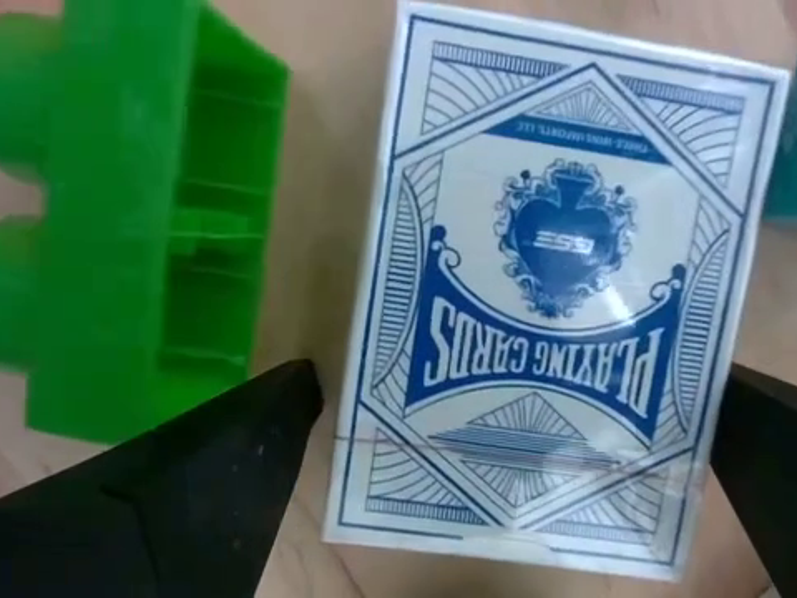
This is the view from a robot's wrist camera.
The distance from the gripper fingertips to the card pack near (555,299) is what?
My estimate: 35mm.
